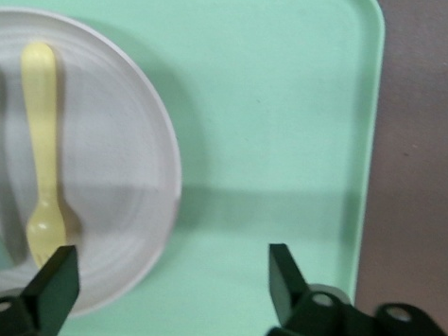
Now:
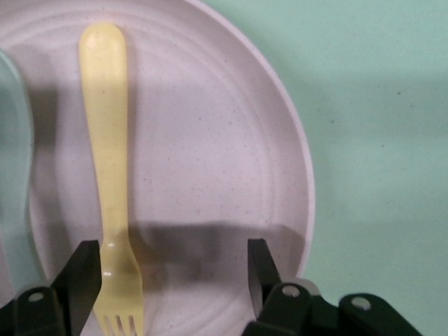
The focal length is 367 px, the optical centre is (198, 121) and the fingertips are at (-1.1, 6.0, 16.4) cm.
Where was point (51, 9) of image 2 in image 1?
[0, 31]
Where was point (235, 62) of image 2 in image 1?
[132, 77]
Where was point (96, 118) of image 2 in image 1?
[32, 112]
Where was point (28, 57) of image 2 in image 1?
out of view
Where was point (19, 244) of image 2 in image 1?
out of view
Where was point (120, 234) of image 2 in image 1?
[51, 196]
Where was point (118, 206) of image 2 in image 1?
[49, 176]
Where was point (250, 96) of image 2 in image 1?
[144, 101]
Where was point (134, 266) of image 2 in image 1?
[61, 220]
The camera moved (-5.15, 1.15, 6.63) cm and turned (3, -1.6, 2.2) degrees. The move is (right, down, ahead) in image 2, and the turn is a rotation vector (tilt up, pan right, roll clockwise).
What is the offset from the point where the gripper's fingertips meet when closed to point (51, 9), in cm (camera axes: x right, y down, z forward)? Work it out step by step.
In image 1: (0, 31)
Lens distortion: small
Corrected for the turn = (0, 31) rotated by (-3, 1.6, -2.2) degrees = (12, 60)
Shift in y = 60 - 9 = 51 px
Pixels from centre = 60 - 121 = -61 px
Depth = (focal length * move down - pixels from centre * move ahead) / shift = (367 * 1.15 - (-61) * 6.63) / 51 = (422.05 - (-404.43)) / 51 = 826.48 / 51 = 16.2 cm
Right of the camera = (x - centre x) * depth / focal length = (51 - 198) * 16.2 / 367 = -6.5 cm
Down from the camera = (y - centre y) * depth / focal length = (9 - 121) * 16.2 / 367 = -4.9 cm
From the fingertips = (right, down, depth) - fingertips = (-6.5, -4.9, 16.2) - (-1.1, 6.0, 16.4) = (-5.4, -10.9, -0.2) cm
Would closing now pinch that exact spot? no
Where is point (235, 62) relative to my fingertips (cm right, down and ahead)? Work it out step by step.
In image 1: (132, 77)
Lens distortion: small
Corrected for the turn = (132, 77) rotated by (-3, 1.6, -2.2) degrees = (142, 99)
Shift in x = 142 - 235 = -93 px
Pixels from centre = 142 - 198 = -56 px
Depth = (focal length * move right - pixels from centre * move ahead) / shift = (367 * (-5.15) - (-56) * 6.63) / (-93) = (-1890.05 - (-371.28)) / (-93) = -1518.77 / (-93) = 16.3 cm
Right of the camera = (x - centre x) * depth / focal length = (235 - 198) * 16.3 / 367 = 1.6 cm
Down from the camera = (y - centre y) * depth / focal length = (62 - 121) * 16.3 / 367 = -2.6 cm
From the fingertips = (right, down, depth) - fingertips = (1.6, -2.6, 16.3) - (-1.1, 6.0, 16.4) = (2.7, -8.6, -0.1) cm
Would closing now pinch that exact spot? no
